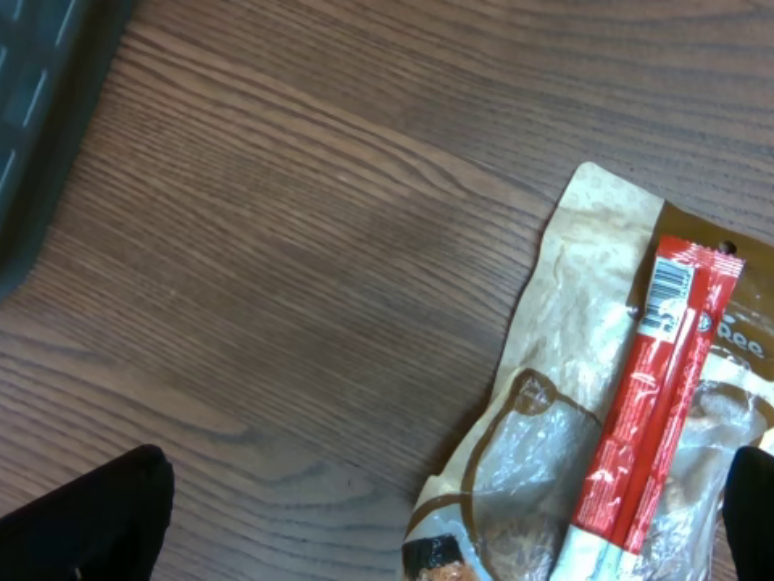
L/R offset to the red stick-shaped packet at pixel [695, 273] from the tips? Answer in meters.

right by 0.103 metres

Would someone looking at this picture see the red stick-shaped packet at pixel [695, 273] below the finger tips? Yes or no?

no

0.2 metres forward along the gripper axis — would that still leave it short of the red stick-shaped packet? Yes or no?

no

